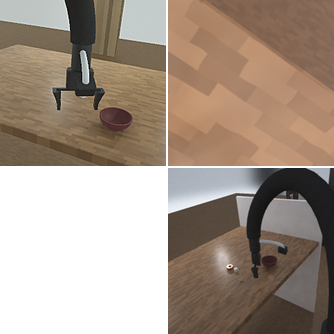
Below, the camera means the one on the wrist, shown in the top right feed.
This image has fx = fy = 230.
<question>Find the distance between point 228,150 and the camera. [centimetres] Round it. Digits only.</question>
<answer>16</answer>
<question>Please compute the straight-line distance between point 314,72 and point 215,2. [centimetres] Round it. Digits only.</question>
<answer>40</answer>
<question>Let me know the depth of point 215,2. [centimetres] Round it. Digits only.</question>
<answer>75</answer>
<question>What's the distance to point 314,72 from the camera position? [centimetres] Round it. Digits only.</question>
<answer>89</answer>
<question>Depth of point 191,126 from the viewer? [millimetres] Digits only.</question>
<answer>147</answer>
